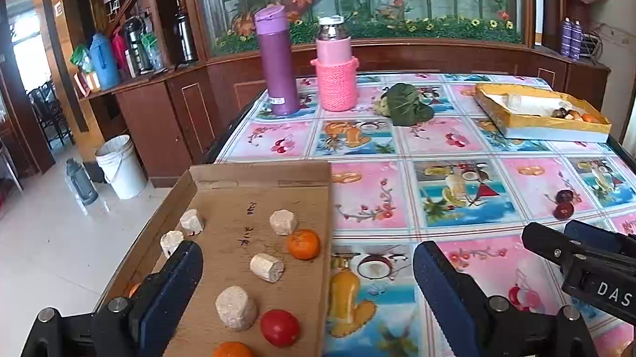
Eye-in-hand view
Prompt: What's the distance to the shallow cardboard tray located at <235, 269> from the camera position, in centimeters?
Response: From the lens, the shallow cardboard tray located at <235, 269> is about 27.3 centimeters away.

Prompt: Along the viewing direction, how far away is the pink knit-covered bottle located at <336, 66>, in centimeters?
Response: The pink knit-covered bottle located at <336, 66> lies at roughly 51.9 centimeters from the camera.

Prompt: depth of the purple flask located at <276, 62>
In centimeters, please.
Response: The estimated depth of the purple flask located at <276, 62> from the camera is 53.9 centimeters.

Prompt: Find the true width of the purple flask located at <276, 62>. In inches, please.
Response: The purple flask located at <276, 62> measures 2.3 inches across.

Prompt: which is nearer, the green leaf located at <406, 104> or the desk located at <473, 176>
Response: Between the desk located at <473, 176> and the green leaf located at <406, 104>, the nearer to the camera turns out to be the desk.

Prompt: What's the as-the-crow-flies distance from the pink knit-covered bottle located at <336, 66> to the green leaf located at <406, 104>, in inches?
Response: The distance from the pink knit-covered bottle located at <336, 66> to the green leaf located at <406, 104> is 5.8 inches.

